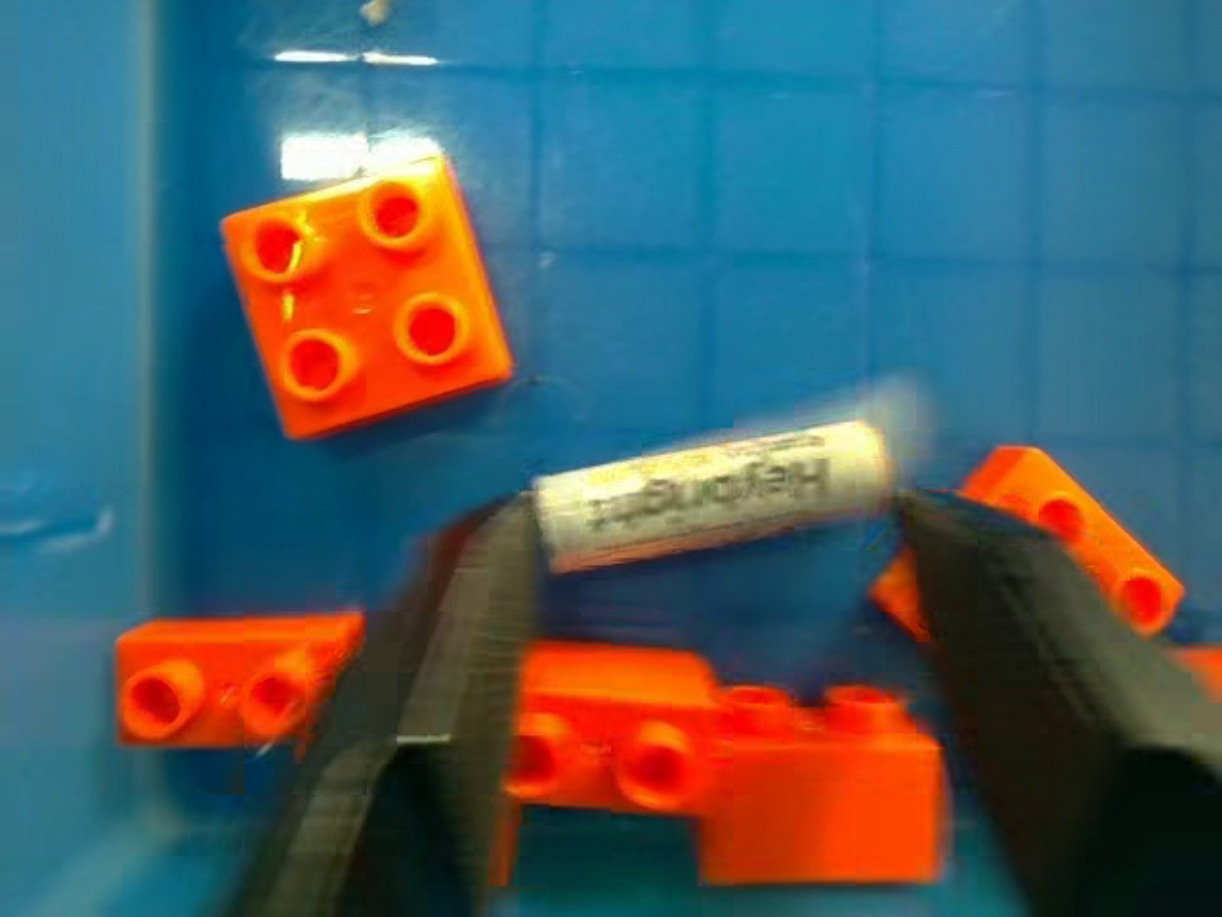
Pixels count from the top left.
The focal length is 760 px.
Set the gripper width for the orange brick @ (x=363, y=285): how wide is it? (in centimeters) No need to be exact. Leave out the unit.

3

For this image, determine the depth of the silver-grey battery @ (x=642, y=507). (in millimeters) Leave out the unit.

108

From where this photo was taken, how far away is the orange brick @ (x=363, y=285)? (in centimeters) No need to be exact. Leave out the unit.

10

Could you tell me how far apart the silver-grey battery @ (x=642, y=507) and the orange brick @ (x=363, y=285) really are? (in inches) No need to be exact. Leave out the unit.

2

